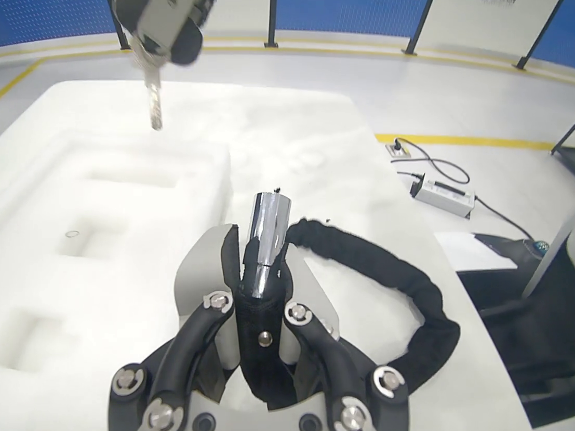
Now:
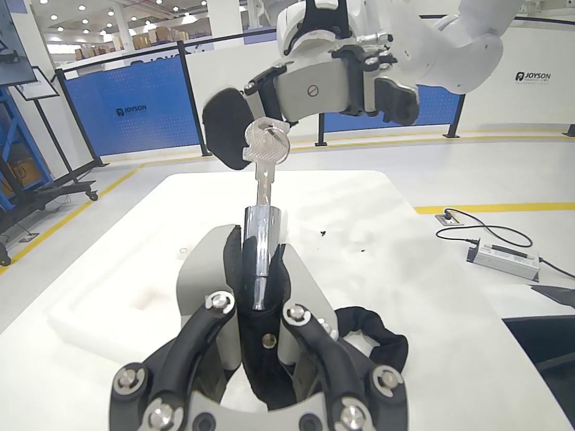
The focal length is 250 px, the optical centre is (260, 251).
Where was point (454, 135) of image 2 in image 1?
[412, 52]
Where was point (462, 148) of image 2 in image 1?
[418, 68]
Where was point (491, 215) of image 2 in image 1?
[437, 147]
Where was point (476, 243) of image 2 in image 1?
[421, 178]
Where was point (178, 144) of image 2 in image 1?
[87, 31]
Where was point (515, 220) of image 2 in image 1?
[458, 155]
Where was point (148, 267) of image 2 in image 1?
[1, 269]
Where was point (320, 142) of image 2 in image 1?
[271, 42]
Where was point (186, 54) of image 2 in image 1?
out of view
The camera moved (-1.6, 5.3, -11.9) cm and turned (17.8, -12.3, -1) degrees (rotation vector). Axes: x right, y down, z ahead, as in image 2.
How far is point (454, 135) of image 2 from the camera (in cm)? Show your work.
In image 1: (412, 52)
Lens distortion: too large to triangulate
Estimated depth ≈ 270.5 cm
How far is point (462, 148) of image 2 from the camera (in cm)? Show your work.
In image 1: (418, 68)
Lens distortion: too large to triangulate
Estimated depth ≈ 243.7 cm
